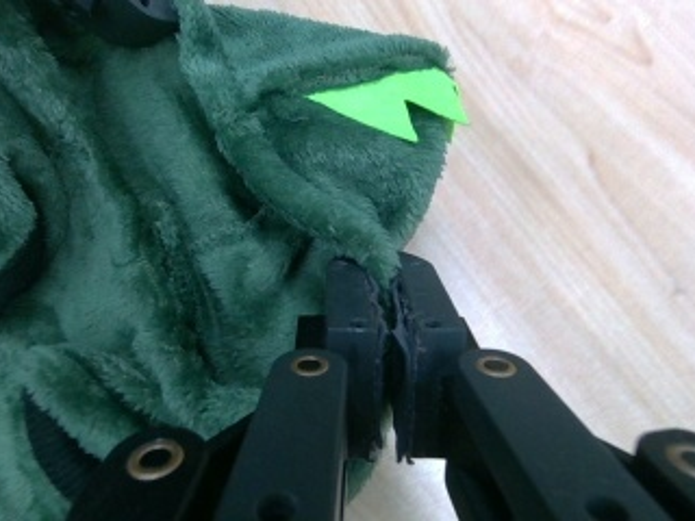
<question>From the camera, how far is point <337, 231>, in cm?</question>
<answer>The depth is 8.7 centimeters.</answer>
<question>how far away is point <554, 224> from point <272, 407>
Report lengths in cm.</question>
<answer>Best guess: 14.4 centimeters.</answer>
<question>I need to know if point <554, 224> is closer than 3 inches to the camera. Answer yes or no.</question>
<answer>No.</answer>
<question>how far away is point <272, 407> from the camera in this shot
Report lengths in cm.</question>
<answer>The depth is 6.1 centimeters.</answer>
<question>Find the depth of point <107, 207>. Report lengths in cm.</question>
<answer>That's 10.5 centimeters.</answer>
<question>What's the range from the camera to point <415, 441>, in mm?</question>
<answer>It's 77 millimeters away.</answer>
